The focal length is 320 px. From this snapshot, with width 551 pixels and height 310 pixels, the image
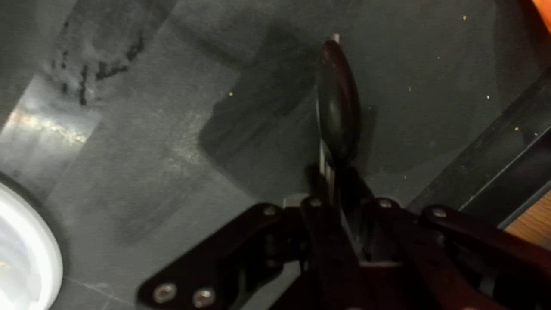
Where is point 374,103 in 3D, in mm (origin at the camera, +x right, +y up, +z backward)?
(50, 26, -161)

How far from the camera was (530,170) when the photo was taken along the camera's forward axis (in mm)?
172

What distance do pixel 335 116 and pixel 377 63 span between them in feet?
0.143

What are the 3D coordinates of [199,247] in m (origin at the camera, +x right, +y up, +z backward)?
(-0.024, -0.029, -0.098)

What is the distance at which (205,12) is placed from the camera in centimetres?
13.7

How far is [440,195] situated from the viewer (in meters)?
0.187

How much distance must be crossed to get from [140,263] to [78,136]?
0.261 feet

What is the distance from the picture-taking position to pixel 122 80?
5.67 inches

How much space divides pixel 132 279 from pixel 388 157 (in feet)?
0.536

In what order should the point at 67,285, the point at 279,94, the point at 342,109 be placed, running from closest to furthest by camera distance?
the point at 342,109
the point at 279,94
the point at 67,285

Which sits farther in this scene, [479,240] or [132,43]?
[132,43]

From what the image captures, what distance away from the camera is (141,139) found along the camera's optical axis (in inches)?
6.10

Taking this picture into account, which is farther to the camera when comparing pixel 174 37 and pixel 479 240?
pixel 174 37

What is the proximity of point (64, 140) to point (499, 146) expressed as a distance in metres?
0.229

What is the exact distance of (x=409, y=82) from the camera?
159 millimetres

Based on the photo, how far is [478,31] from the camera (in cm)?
15.3

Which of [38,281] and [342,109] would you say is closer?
[342,109]

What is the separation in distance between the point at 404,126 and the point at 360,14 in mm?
62

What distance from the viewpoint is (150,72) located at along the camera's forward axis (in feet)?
0.473

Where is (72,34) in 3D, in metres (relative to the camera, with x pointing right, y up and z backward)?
(-0.087, 0.052, -0.135)

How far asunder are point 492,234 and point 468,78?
90mm

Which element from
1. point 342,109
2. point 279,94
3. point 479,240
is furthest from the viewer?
point 279,94

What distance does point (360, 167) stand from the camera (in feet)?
0.572
